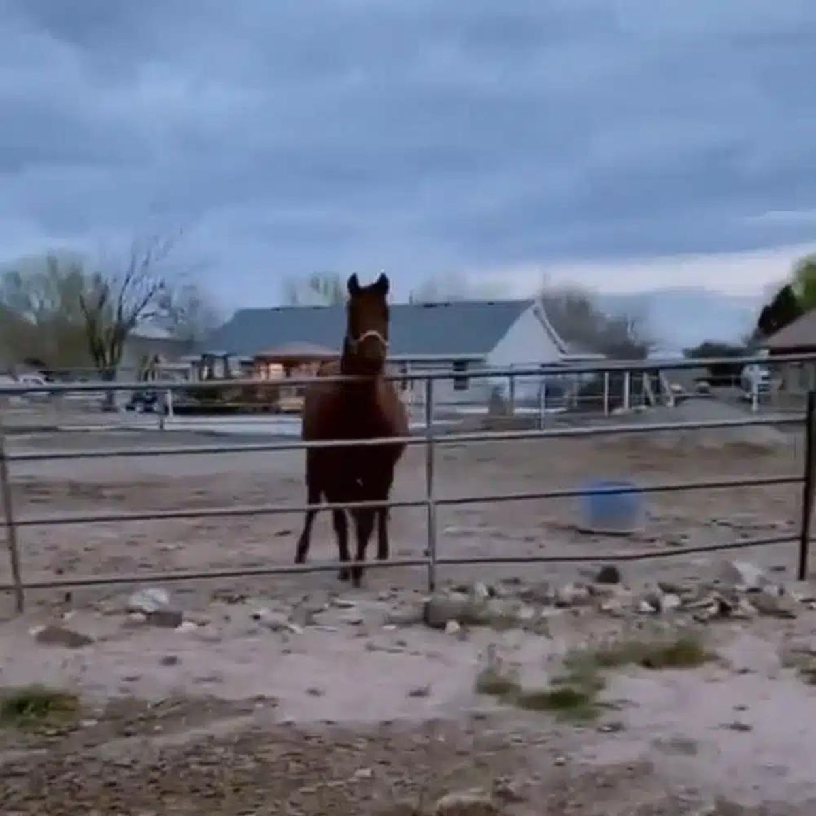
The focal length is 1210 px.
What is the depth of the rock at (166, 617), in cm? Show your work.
Endpoints: (145, 618), (183, 619)
True size ≈ 15.2 cm
Size in pixels = √((183 - 145)² + (619 - 618)²) = 38 px
Depth = focal length × true size / size in pixels = 1210 × 15.2 / 38 = 484.0 cm
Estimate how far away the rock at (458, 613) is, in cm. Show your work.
Endpoints: (422, 611), (487, 611)
True size ≈ 25.6 cm
Size in pixels = 487 - 422 = 65 px
Depth = focal length × true size / size in pixels = 1210 × 25.6 / 65 = 476.6 cm
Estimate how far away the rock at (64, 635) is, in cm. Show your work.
Endpoints: (35, 634), (93, 642)
True size ≈ 22.5 cm
Size in pixels = √((93 - 35)² + (642 - 634)²) = 59 px
Depth = focal length × true size / size in pixels = 1210 × 22.5 / 59 = 461.4 cm
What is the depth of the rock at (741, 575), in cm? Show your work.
Endpoints: (719, 571), (768, 581)
True size ≈ 22.7 cm
Size in pixels = √((768 - 719)² + (581 - 571)²) = 50 px
Depth = focal length × true size / size in pixels = 1210 × 22.7 / 50 = 549.3 cm
